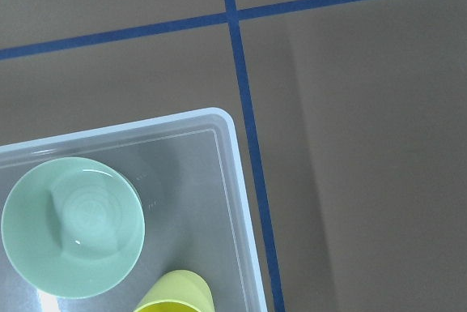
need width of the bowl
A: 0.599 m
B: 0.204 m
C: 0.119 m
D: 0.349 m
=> C: 0.119 m
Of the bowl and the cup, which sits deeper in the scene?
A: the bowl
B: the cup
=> A: the bowl
